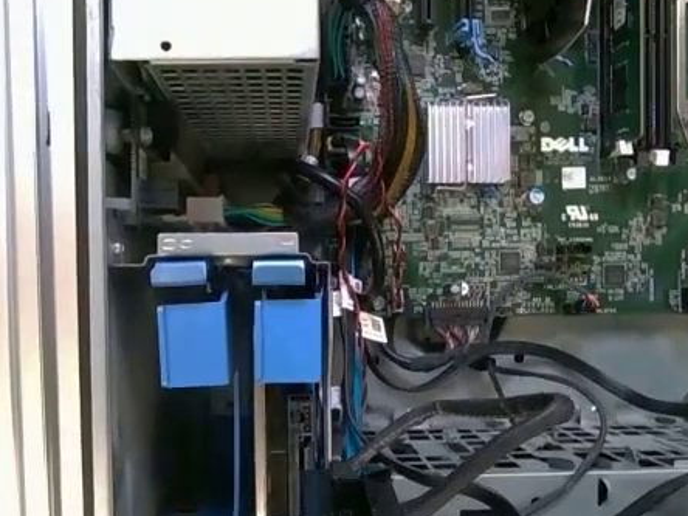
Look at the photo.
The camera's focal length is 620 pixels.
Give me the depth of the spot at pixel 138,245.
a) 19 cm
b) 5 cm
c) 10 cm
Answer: a) 19 cm
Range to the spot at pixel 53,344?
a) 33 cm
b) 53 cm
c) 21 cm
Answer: a) 33 cm
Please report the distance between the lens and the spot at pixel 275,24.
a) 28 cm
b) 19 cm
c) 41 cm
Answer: b) 19 cm
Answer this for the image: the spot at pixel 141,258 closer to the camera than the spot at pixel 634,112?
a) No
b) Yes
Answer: b) Yes
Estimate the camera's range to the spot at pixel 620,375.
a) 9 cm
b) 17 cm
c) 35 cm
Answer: c) 35 cm
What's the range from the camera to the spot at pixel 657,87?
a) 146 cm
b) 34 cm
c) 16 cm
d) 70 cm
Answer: b) 34 cm
